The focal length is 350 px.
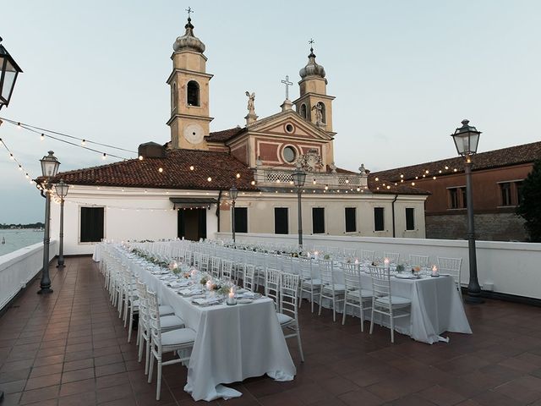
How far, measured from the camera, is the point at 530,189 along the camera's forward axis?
18.9 meters

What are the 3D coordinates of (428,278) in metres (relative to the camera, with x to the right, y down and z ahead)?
(2.40, 1.14, 5.25)

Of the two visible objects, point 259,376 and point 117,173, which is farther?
point 117,173

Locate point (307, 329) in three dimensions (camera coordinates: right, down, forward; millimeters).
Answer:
(587, 2017, 5547)

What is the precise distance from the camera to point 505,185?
82.2ft

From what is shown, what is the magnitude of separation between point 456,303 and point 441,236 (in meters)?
26.3

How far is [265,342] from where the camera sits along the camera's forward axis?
3.88 meters

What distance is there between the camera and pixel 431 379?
3.68 m

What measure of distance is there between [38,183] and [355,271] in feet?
52.0

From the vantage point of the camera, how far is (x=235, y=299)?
395 centimetres

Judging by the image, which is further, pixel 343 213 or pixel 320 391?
pixel 343 213

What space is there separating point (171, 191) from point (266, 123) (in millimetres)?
8732

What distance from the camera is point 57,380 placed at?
3852mm

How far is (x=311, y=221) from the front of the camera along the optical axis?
856 inches

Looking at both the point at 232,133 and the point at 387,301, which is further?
the point at 232,133

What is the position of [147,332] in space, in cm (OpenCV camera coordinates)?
(-145, 153, 409)

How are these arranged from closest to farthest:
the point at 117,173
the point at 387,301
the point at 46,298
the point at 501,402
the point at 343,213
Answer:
the point at 501,402
the point at 387,301
the point at 46,298
the point at 117,173
the point at 343,213

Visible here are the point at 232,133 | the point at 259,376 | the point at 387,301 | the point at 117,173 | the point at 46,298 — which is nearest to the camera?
the point at 259,376

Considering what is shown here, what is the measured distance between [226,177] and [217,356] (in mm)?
17757

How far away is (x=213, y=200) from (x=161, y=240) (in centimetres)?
441

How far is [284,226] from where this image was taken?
21.2 meters

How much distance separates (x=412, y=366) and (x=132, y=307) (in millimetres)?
3913

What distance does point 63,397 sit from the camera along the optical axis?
11.3ft
